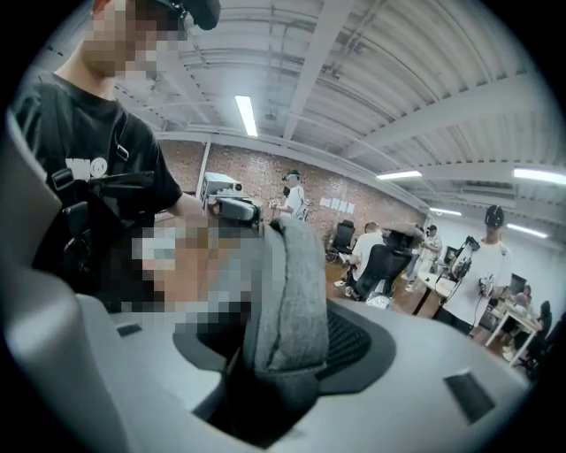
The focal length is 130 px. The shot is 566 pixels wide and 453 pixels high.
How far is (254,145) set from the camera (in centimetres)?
311.5

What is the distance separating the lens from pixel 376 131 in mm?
1866

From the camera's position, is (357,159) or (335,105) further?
(357,159)

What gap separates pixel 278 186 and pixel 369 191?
2.824 metres

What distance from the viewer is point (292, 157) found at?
10.792 feet

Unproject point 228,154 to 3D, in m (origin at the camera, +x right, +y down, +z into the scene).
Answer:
(-1.397, -1.843, 3.129)

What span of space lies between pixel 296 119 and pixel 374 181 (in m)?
3.106

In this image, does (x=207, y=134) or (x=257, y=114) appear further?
(x=207, y=134)

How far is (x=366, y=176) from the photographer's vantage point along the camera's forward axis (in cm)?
347.4

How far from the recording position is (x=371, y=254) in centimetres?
120.6

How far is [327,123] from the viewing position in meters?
2.242

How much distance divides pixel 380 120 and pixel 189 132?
14.588 ft

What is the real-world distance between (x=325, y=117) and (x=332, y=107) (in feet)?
1.100

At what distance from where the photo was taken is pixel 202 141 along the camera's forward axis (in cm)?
291.9

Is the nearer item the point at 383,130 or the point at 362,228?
the point at 383,130

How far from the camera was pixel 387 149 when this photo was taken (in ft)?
7.508

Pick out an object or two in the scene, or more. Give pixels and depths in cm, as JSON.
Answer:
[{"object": "brick wall", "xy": [266, 190], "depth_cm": 343.7}]

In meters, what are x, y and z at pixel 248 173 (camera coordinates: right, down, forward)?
(-0.858, -1.323, 3.297)
